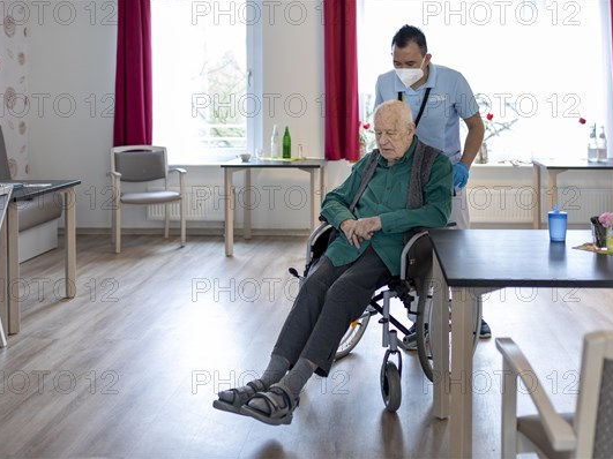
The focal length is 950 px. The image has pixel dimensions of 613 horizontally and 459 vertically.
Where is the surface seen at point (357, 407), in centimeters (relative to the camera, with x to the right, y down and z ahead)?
(18, 64, 345)

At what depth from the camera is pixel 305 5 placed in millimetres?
7418

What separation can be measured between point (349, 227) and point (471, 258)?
33.7 inches

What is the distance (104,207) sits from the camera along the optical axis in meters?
7.77

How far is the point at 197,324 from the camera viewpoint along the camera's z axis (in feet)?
15.5

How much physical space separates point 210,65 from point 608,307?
12.9ft

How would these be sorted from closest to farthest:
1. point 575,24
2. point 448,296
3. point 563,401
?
point 448,296, point 563,401, point 575,24

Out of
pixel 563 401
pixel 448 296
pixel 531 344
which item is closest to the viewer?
pixel 448 296

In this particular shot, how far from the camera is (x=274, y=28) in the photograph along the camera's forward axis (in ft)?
24.4

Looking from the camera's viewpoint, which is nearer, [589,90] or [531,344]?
[531,344]

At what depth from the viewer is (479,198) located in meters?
7.45

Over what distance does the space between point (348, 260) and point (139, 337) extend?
1.39m

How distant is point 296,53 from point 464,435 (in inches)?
206

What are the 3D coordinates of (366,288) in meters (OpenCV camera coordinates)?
(0.21, 0.21, 3.36)

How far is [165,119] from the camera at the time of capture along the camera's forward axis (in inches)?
307

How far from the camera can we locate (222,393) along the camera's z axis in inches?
123

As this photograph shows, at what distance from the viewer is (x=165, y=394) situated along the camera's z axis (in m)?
3.60

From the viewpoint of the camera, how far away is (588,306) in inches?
200

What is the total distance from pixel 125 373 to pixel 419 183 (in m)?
1.42

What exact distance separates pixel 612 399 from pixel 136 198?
558 centimetres

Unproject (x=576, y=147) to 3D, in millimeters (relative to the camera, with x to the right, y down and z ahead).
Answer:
(2105, -643, 7437)

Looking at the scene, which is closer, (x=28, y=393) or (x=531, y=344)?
(x=28, y=393)

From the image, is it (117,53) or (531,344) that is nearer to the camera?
(531,344)
